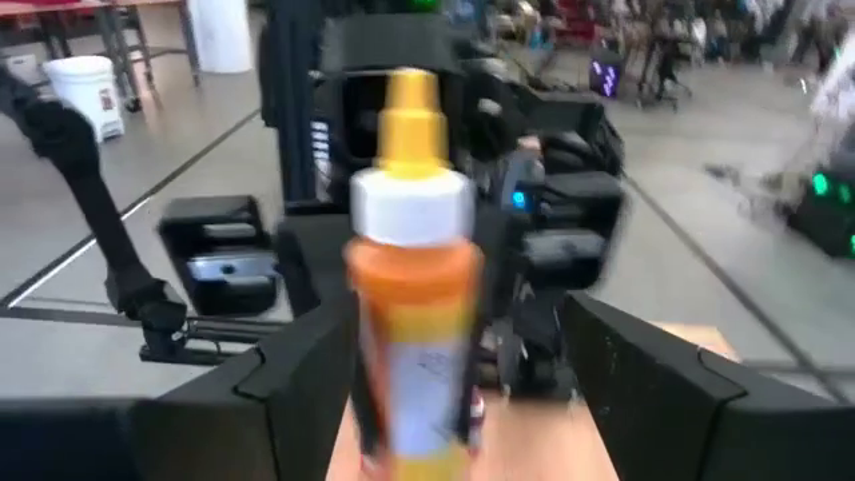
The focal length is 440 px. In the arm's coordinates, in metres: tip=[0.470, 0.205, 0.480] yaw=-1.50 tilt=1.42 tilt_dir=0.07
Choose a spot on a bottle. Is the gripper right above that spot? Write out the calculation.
Bottle: pixel (412, 294)
Going straight down, the gripper lands at: (455, 407)
Gap right in the image: about -0.014 m
Gap up in the image: about 0.003 m
Image right, in the arm's axes = (cos(yaw), sin(yaw)) = (cos(-1.50), sin(-1.50)) = (0.071, -0.997)
Image up, in the arm's axes = (-sin(yaw), cos(yaw)) = (0.997, 0.071)
Move = gap right * image right + gap up * image up = -0.014 * (0.071, -0.997) + 0.003 * (0.997, 0.071) = (0.002, 0.014) m
Goal = tip + move = (0.470, 0.205) + (0.002, 0.014) = (0.472, 0.219) m
Distance to move = sqrt(0.002^2 + 0.014^2) = 0.014 m
Lined up (within 0.02 m)? 0.014 < 0.02, so yes
